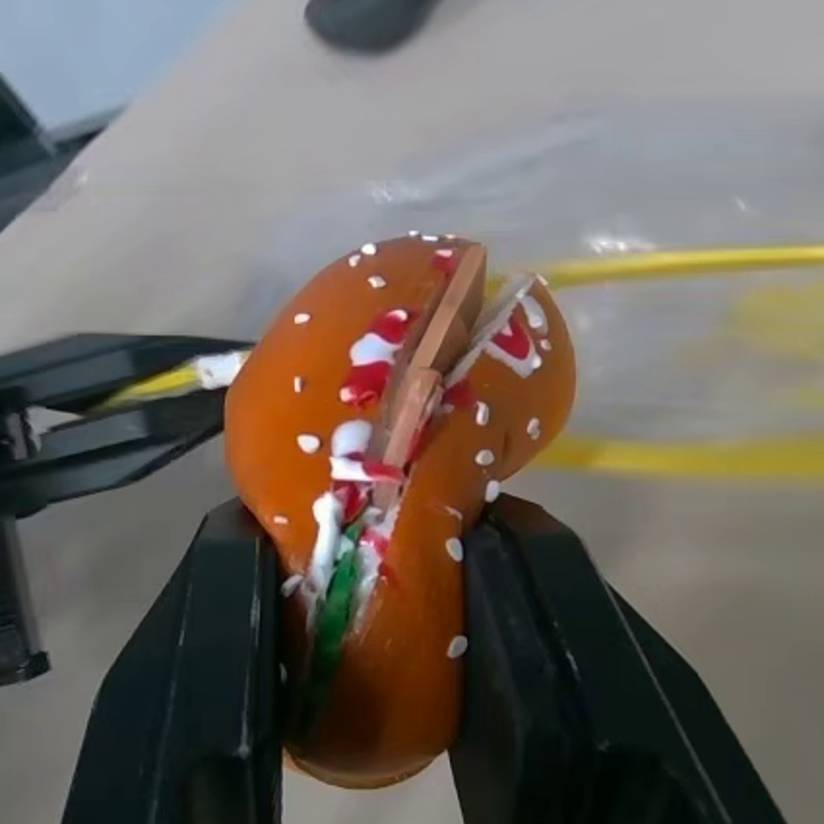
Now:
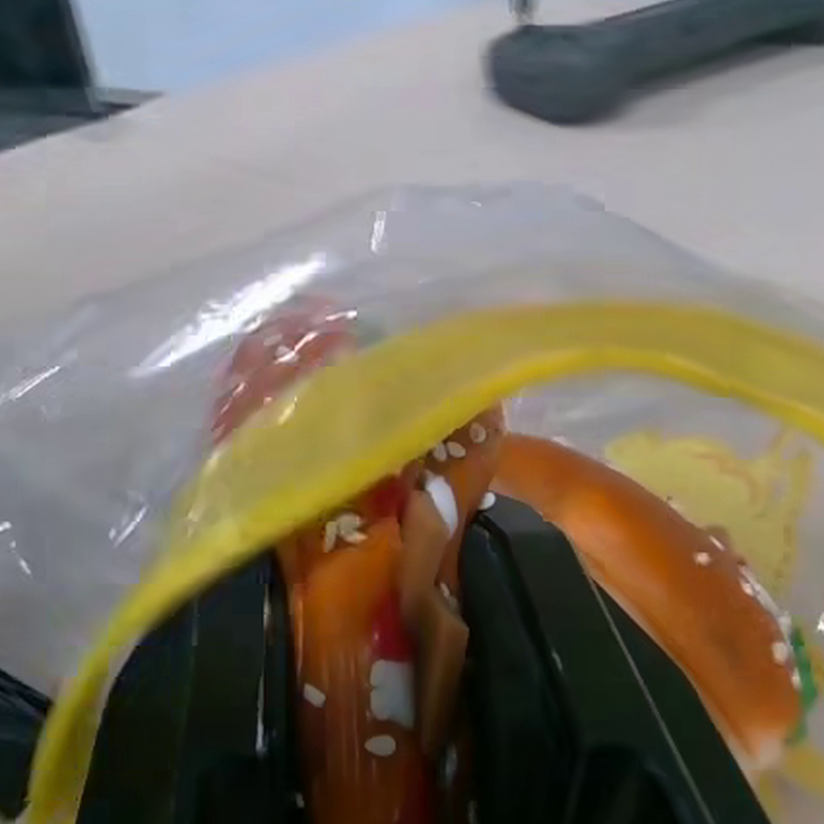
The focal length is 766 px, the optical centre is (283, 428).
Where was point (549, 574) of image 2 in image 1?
on the gripper
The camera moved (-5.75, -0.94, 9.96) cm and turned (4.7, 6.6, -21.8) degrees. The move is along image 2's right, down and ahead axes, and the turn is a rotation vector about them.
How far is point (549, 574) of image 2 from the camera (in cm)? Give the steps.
In image 1: it moves with the camera, so can't triangulate
Depth by eye ≈ 6.8 cm
